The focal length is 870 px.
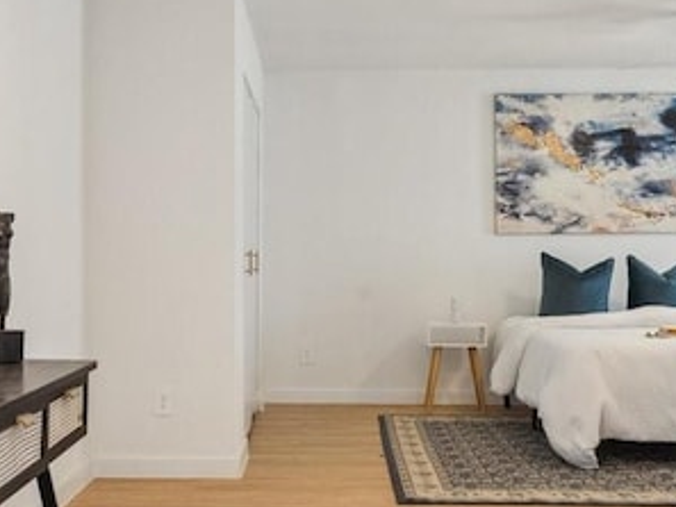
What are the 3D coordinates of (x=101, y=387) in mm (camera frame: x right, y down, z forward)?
(-1143, 648, 4143)

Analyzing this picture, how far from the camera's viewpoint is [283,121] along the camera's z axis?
21.1 ft

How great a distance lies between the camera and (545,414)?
4425 mm

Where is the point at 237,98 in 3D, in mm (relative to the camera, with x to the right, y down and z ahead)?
(-500, -767, 4320)

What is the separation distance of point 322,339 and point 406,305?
0.67 meters

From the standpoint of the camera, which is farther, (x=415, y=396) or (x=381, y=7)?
(x=415, y=396)

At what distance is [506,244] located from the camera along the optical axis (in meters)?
6.43

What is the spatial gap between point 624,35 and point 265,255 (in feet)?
9.29

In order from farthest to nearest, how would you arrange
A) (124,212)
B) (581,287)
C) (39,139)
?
1. (581,287)
2. (124,212)
3. (39,139)

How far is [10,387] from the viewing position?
199cm

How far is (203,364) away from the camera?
164 inches

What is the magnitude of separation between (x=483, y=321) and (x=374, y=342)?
0.81m

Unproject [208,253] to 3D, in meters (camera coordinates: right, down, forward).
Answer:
(-0.63, 0.00, 4.17)

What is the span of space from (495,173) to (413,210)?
65 cm

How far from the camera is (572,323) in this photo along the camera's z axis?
5.40m

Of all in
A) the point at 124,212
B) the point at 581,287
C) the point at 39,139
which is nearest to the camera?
the point at 39,139

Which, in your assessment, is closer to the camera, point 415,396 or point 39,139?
point 39,139

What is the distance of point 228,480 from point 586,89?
13.3 feet

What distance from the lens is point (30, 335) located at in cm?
333

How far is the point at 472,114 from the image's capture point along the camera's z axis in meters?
6.45

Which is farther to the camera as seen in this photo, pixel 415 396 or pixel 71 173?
pixel 415 396

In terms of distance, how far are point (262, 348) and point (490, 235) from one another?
1866 millimetres

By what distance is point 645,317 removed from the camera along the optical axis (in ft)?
17.6
